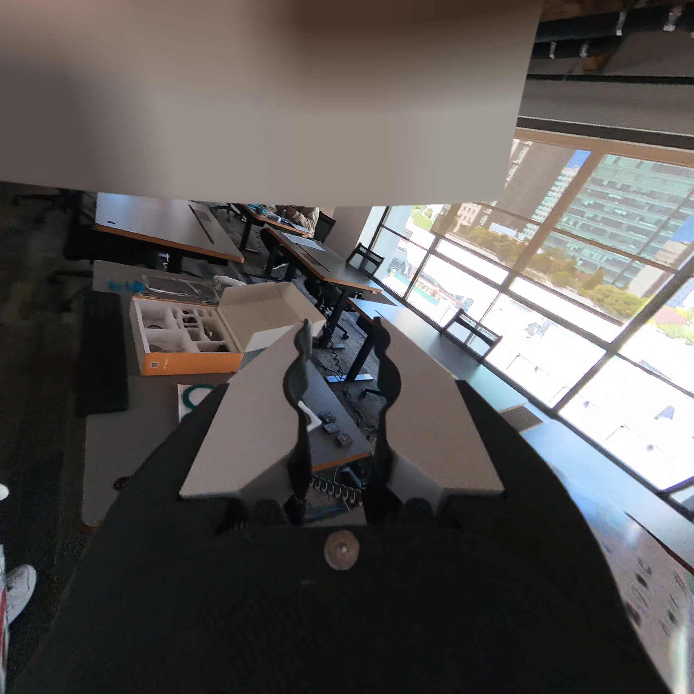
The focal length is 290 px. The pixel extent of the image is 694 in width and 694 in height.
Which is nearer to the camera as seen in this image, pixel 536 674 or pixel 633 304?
pixel 536 674

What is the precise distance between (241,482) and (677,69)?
3987 mm

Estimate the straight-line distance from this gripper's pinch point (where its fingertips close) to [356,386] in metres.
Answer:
2.510

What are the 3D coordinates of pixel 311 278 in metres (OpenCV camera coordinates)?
(-0.321, -0.615, 2.600)

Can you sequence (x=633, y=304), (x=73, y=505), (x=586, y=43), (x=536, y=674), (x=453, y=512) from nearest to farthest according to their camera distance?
(x=536, y=674)
(x=453, y=512)
(x=73, y=505)
(x=586, y=43)
(x=633, y=304)

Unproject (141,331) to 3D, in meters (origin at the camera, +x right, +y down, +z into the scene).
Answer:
(-0.625, -0.048, 0.886)

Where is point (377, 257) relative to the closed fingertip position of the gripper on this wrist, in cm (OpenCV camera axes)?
(32.8, -92.7, 291.9)

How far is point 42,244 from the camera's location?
7.988 ft

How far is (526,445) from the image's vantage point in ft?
0.240

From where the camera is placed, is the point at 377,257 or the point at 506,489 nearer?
the point at 506,489

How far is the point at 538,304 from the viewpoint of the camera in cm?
325.7

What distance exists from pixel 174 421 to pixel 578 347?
3.614 m

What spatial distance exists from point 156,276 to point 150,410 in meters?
0.863

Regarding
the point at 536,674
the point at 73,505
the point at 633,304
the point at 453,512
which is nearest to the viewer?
the point at 536,674

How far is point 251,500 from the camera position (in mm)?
64

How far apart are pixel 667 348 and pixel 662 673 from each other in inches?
136.15

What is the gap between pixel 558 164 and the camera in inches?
122.69

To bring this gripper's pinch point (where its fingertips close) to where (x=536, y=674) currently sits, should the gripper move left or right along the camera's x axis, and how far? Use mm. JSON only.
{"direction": "right", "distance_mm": 26}

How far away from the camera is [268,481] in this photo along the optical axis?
66 mm

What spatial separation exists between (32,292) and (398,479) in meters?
2.843

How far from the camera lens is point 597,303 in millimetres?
2884

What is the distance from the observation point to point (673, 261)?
8.208ft

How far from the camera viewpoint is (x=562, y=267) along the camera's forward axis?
308.8 cm

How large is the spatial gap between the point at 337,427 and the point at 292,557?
98.9 centimetres

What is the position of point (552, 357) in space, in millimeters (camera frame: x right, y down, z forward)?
(2233, 116, 3159)

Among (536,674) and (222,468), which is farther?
(222,468)

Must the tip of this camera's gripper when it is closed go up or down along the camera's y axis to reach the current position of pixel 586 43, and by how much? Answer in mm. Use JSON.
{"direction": "up", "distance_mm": 2291}
